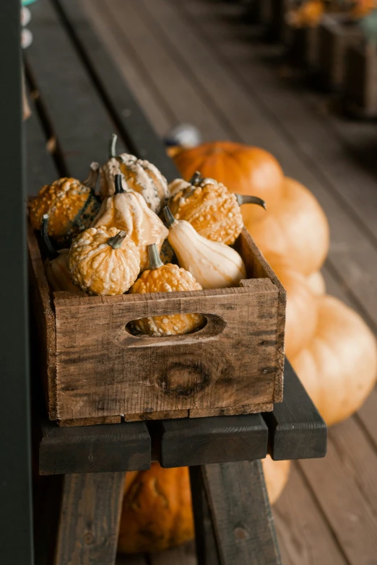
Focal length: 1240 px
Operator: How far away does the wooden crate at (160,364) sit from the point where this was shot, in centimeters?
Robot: ~148.3 cm
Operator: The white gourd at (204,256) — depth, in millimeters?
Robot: ~1550 mm
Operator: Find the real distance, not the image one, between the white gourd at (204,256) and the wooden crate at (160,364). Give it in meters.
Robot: ~0.156 m
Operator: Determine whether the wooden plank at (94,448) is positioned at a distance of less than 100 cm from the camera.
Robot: no
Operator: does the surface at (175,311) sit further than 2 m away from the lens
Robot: no
